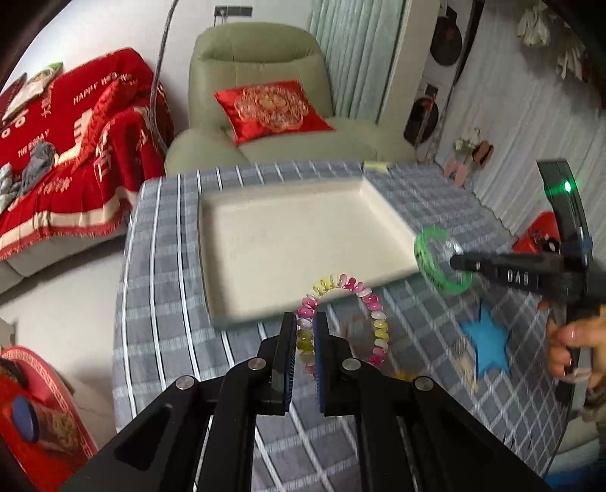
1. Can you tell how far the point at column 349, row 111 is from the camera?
Approx. 1146 millimeters
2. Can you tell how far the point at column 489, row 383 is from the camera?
Approx. 206 millimeters
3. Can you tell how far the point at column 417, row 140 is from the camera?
Approx. 1473 millimeters
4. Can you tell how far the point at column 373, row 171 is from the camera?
Approx. 507 millimeters
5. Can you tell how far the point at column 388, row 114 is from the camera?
Approx. 1117 millimeters
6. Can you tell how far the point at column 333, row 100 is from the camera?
Approx. 1177 millimeters
